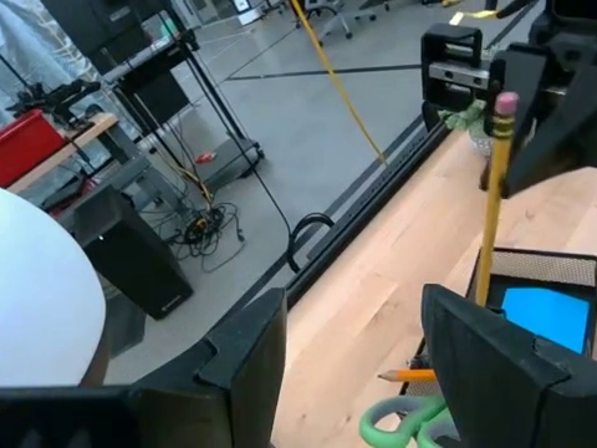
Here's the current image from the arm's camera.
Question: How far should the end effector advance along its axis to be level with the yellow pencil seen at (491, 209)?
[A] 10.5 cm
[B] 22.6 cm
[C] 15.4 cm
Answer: A

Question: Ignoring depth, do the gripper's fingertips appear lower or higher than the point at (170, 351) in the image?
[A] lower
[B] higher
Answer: B

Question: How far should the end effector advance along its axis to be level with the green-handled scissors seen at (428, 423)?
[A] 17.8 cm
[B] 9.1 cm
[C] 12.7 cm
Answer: B

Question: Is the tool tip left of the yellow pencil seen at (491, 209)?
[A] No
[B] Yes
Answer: B

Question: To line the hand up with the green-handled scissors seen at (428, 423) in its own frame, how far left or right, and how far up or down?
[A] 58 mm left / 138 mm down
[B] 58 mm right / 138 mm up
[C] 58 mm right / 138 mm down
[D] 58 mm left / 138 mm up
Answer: C

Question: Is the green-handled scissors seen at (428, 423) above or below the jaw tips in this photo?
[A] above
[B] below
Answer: B

